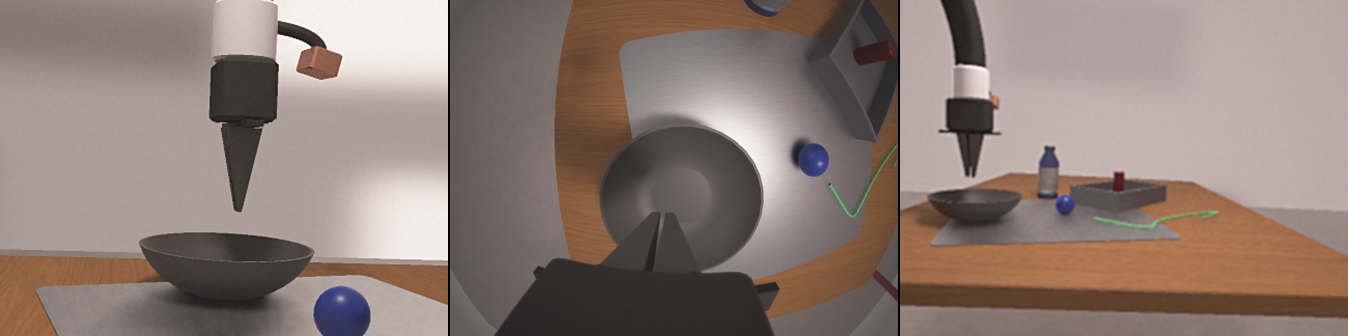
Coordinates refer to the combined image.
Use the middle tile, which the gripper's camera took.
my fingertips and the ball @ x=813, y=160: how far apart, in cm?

18.0 cm

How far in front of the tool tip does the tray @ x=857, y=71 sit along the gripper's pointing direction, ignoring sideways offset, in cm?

8.0 cm

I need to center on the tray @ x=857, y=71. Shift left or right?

right

